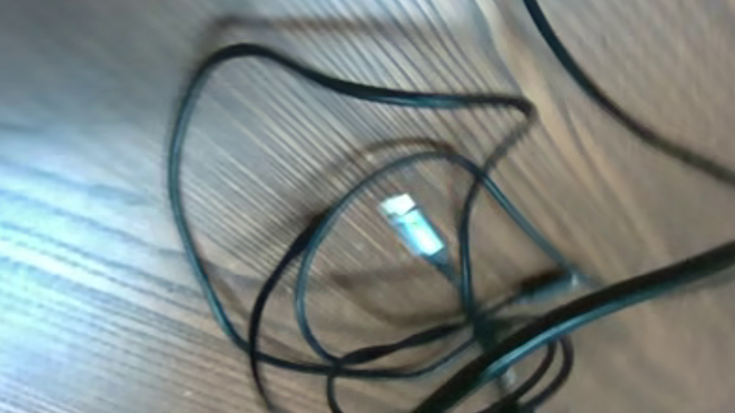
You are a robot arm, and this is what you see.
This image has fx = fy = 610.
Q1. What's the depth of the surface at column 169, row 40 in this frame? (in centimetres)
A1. 24.2 cm.

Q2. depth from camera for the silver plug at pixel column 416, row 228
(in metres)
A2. 0.308 m.

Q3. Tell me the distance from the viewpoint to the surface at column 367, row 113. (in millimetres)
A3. 273 mm.

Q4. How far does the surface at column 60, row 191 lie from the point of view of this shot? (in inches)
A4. 10.2 in.

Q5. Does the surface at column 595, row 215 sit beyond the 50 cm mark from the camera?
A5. No.

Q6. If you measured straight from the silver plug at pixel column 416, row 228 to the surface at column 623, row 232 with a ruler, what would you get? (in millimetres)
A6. 126 mm.

